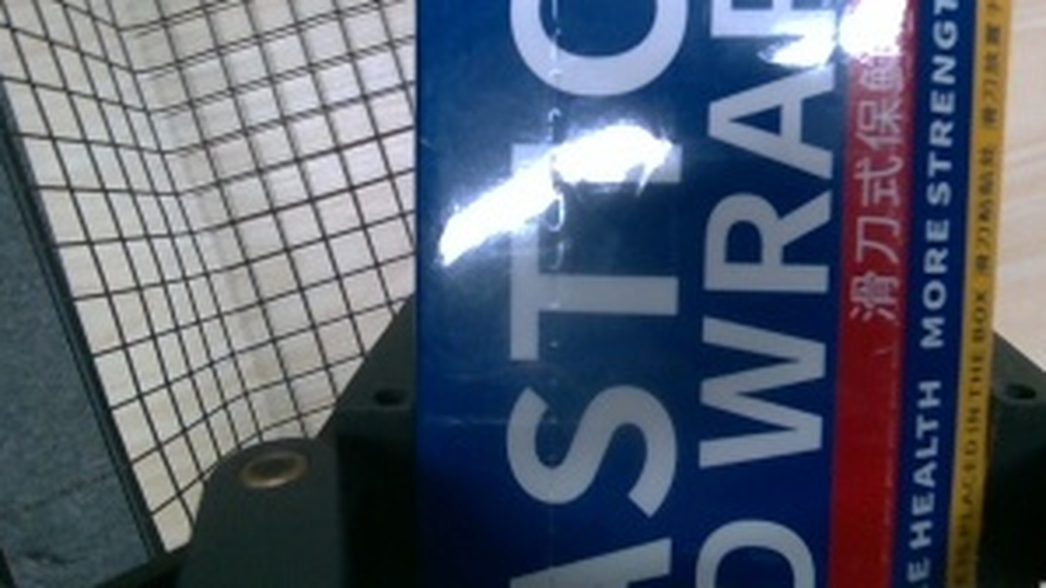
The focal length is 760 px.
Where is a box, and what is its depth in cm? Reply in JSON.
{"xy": [715, 26], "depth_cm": 6.3}
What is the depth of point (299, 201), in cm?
23.9
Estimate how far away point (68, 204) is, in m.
0.232
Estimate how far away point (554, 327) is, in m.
0.067
